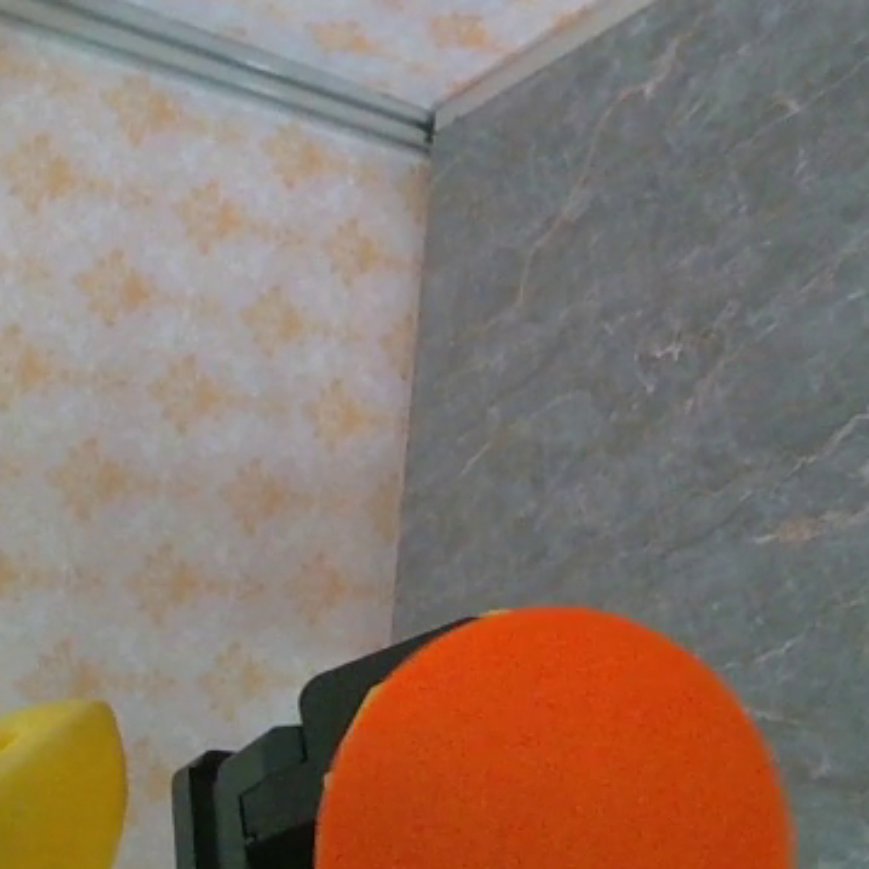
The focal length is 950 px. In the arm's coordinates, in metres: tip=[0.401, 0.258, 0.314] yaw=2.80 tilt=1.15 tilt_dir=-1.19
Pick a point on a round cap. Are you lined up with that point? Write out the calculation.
Round cap: pixel (553, 800)
Going straight down, the gripper lands at: (644, 742)
Offset right in the picture: about -0.006 m
Offset up in the picture: about -0.005 m
Picture right, in the arm's axes = (cos(yaw), sin(yaw)) = (cos(2.80), sin(2.80)) = (-0.942, 0.335)
Picture up, in the arm's axes = (-sin(yaw), cos(yaw)) = (-0.335, -0.942)
Move = offset right * picture right + offset up * picture up = -0.006 * (-0.942, 0.335) + (-0.005) * (-0.335, -0.942) = (0.007, 0.003) m
New position = tip + move = (0.401, 0.258) + (0.007, 0.003) = (0.408, 0.261) m
Distance to move = sqrt(0.007^2 + 0.003^2) = 0.008 m
Lined up (within 0.02 m)? 0.008 < 0.02, so yes
